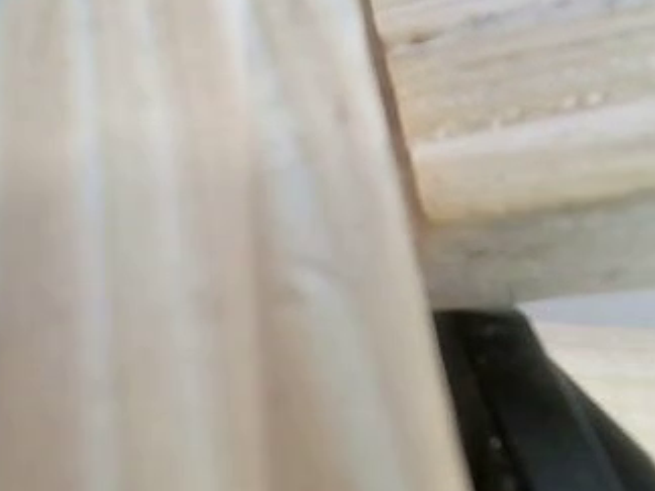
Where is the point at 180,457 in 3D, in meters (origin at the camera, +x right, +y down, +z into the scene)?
(-0.011, 0.016, 0.048)

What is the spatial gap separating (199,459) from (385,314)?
0.062ft

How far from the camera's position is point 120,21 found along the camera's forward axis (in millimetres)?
65

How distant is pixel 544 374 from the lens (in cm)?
6.5

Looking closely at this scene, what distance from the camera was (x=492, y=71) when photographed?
60 millimetres

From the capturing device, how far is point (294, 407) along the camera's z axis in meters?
0.05

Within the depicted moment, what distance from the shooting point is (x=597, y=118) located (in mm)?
58

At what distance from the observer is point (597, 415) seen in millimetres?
64

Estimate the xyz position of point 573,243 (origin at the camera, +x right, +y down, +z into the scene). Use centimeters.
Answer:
(2.4, 0.0, 6.0)

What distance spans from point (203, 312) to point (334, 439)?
0.050 ft

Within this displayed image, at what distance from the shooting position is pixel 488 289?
65mm

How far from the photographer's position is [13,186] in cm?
6.0

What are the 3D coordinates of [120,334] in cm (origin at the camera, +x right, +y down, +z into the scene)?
(-1.8, 0.8, 5.2)

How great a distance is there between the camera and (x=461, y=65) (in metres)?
0.06

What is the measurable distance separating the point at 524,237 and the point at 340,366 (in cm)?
2.3

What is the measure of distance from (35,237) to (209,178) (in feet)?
0.06
